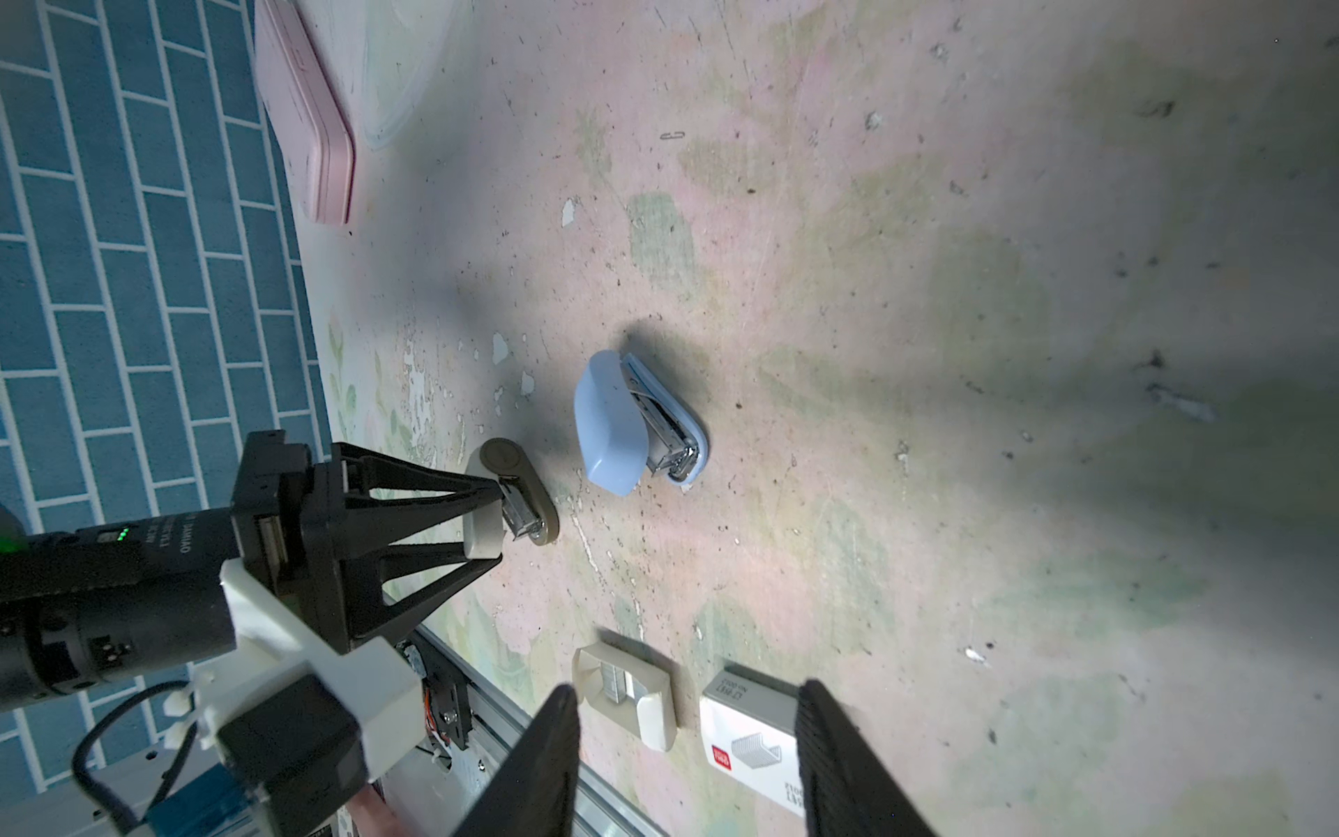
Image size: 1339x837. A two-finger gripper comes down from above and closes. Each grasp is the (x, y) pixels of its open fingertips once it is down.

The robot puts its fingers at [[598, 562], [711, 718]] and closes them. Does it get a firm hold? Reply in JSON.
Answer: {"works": false, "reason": "slips"}

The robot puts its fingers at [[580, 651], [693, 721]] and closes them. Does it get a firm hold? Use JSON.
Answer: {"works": true}

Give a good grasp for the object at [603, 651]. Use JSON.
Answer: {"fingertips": [[584, 617], [686, 772]]}

